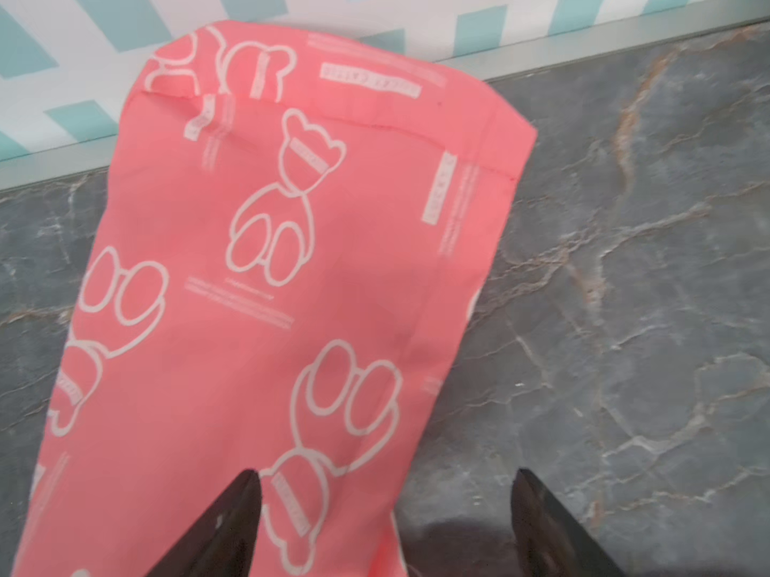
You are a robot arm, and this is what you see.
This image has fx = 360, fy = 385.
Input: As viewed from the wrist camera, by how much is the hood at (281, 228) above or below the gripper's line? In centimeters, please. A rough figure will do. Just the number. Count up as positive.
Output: 4
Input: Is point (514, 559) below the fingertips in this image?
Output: yes
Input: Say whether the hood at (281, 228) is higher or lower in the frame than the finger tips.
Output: higher
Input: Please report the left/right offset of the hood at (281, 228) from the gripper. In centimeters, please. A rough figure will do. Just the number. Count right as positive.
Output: -4
